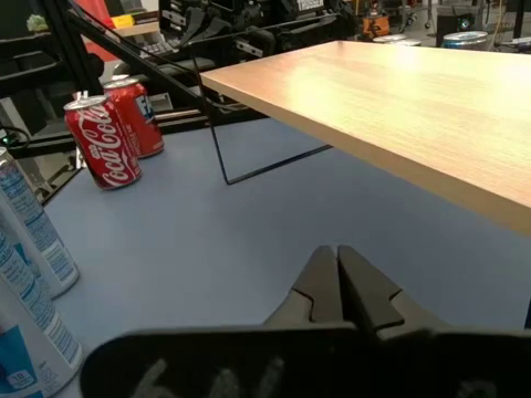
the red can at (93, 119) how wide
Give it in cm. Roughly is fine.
Approximately 6 centimeters.

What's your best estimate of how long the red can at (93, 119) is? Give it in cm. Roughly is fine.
Approximately 13 centimeters.

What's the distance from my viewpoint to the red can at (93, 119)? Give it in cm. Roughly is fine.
Approximately 49 centimeters.

